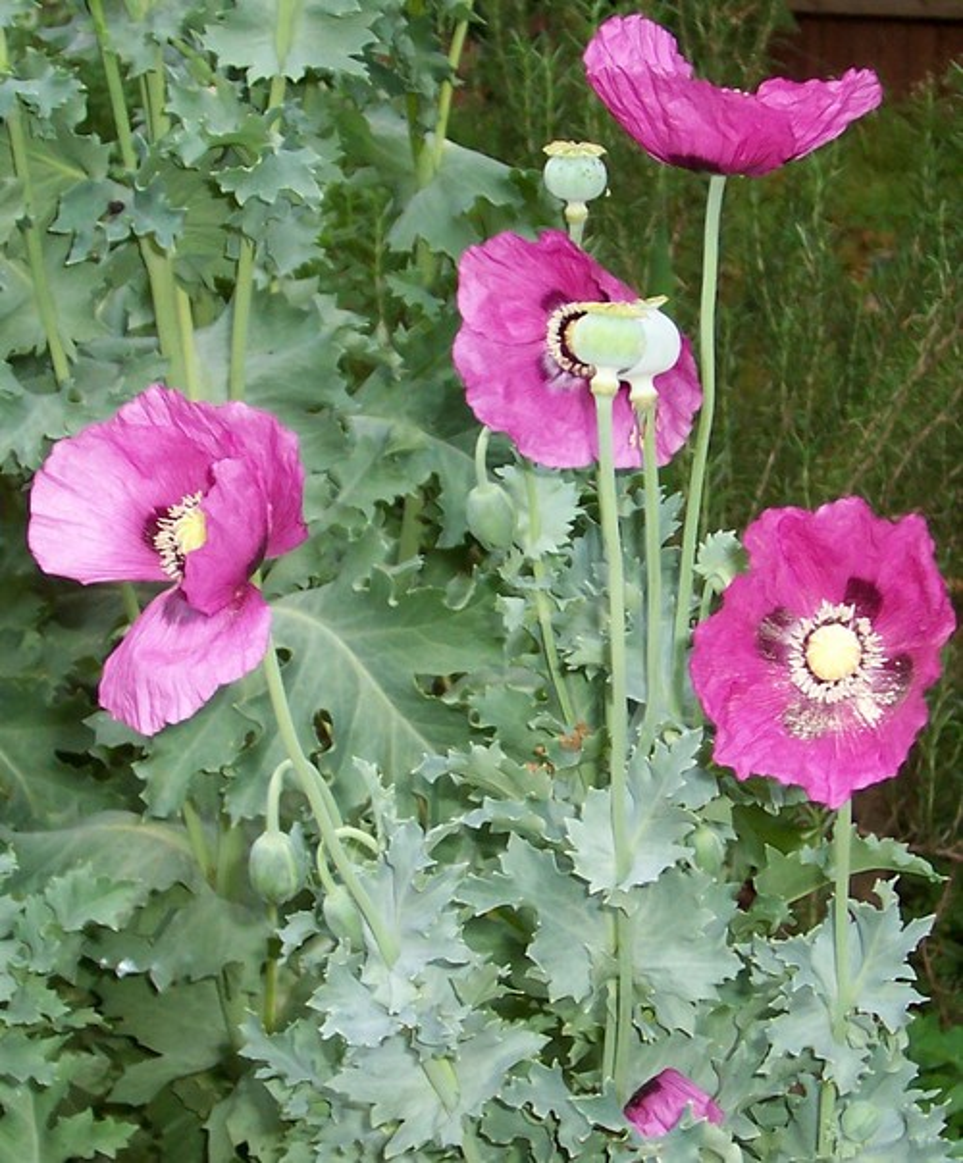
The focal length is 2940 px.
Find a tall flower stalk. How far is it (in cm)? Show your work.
Location: (703, 428)
Edges: (676, 705), (719, 174)
Span in pixels = √((719 - 676)² + (705 - 174)²) = 533 px
Actual span ≈ 18.4 cm
Depth = focal length · actual span / span in pixels = 2940 · 18.4 / 533 = 101.5 cm
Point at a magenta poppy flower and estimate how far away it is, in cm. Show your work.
Location: (174, 536)
Edges: (174, 393), (174, 721)
Span in pixels = 721 - 393 = 328 px
Actual span ≈ 10.7 cm
Depth = focal length · actual span / span in pixels = 2940 · 10.7 / 328 = 95.9 cm
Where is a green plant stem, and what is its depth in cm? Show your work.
Location: (615, 711)
Edges: (603, 376), (621, 1092)
Span in pixels = √((621 - 603)² + (1092 - 376)²) = 716 px
Actual span ≈ 22.7 cm
Depth = focal length · actual span / span in pixels = 2940 · 22.7 / 716 = 93.2 cm
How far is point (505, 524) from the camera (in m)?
1.12
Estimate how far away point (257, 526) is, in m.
0.94
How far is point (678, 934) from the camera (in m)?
1.04
